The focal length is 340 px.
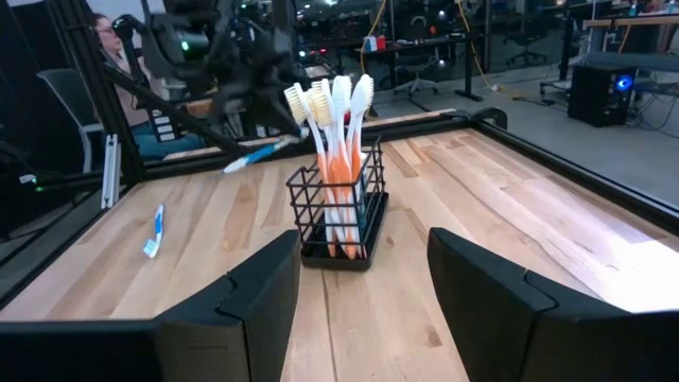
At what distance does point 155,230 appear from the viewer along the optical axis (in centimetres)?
49.3

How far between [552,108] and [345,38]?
2.31 metres

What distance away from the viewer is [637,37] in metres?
2.84

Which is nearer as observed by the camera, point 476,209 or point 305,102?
point 305,102

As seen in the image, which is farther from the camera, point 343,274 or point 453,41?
point 453,41

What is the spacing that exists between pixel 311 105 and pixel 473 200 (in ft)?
0.94

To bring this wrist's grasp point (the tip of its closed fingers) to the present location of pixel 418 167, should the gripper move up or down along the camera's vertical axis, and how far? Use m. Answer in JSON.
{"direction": "up", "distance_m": 0.053}

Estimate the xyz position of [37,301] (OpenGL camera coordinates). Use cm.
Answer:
(-34.1, -13.1, -38.6)

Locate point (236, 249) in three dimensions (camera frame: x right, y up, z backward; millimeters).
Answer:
(-128, -80, -434)

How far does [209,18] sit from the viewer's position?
445mm

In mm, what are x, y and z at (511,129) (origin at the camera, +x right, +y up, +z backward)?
(1534, 499, -3004)

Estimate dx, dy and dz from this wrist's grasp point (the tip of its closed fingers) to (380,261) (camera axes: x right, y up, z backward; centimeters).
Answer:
(3.6, -6.2, -26.2)

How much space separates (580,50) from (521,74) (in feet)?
3.31

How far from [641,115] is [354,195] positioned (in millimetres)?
3573

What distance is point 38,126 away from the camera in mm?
2574

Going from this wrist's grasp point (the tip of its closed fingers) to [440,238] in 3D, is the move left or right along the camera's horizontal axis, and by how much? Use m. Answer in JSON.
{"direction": "right", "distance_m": 0.018}

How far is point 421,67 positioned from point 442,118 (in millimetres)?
4071

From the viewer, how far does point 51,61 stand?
2.93 meters

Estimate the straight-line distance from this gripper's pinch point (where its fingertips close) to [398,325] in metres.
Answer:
0.21

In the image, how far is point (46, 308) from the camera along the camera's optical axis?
1.228ft

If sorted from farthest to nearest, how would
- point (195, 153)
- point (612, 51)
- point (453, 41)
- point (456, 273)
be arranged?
point (453, 41) → point (612, 51) → point (195, 153) → point (456, 273)

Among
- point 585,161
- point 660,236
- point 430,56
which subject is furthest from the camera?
point 430,56

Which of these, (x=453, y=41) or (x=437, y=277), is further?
(x=453, y=41)

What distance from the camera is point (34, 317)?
0.36 m

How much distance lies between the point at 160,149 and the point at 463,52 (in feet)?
12.97

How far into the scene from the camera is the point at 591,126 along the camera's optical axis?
2.82 m

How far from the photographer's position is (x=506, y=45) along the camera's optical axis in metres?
4.41
